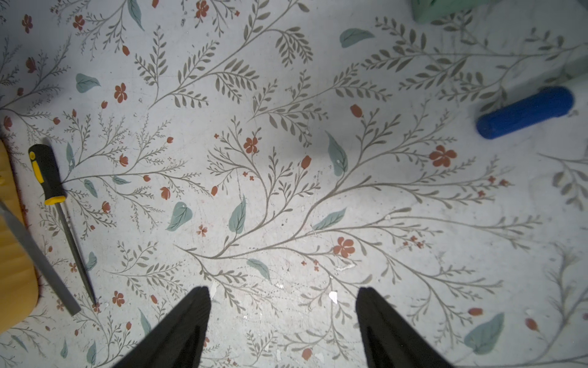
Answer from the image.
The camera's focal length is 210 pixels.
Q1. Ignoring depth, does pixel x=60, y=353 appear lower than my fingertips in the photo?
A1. Yep.

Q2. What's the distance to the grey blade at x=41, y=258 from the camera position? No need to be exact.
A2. It's 10 in away.

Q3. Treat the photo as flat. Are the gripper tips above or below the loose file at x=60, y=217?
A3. The gripper tips appear below the loose file at x=60, y=217 in the photo.

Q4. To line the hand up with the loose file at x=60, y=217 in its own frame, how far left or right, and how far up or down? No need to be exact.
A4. It's 10 in left and 2 in down in the gripper's frame.

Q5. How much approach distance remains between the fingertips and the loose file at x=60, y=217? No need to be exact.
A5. 5 in ahead.

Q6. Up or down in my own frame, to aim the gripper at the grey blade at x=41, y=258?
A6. To aim directly at the grey blade at x=41, y=258, the end effector must shift, in its own frame, down.

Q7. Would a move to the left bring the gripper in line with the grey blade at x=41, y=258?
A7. yep

